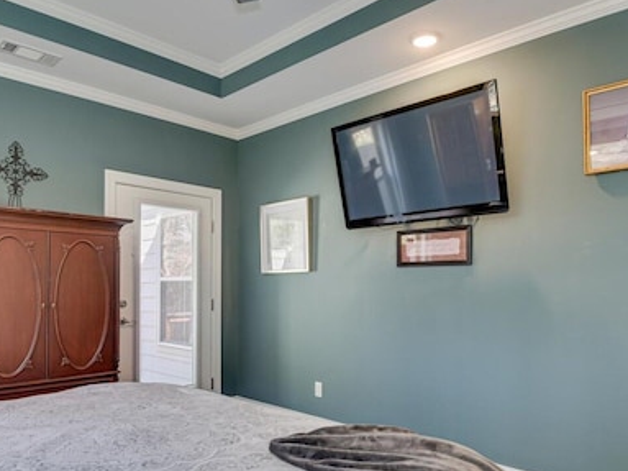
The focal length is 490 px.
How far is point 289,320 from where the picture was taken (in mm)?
4147

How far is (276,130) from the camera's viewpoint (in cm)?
443

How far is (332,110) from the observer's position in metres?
3.98

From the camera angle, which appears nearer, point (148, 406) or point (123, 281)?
point (148, 406)

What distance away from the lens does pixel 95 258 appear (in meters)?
3.24

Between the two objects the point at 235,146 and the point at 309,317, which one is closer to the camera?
the point at 309,317

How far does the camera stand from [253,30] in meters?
3.42

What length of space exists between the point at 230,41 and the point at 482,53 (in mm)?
1695

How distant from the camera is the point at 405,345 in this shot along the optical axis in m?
3.34

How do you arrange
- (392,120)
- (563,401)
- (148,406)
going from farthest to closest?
(392,120) > (563,401) > (148,406)

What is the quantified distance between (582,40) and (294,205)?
2.27 m

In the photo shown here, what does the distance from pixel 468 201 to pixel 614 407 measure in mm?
1355

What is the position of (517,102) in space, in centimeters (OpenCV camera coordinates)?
(119, -76, 294)

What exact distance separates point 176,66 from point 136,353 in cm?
220

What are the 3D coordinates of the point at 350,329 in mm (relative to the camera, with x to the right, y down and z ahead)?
(274, 717, 3699)

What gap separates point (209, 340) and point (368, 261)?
170cm

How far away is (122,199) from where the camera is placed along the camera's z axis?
154 inches

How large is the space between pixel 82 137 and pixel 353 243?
2.16 metres

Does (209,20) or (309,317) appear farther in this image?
(309,317)

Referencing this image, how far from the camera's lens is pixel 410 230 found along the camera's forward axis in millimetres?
3363

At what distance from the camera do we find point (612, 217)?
2.55 metres

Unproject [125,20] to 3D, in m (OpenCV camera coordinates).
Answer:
(-1.21, -1.36, 3.30)

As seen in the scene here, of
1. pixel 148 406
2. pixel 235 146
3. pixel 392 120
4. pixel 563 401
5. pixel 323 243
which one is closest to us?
pixel 148 406
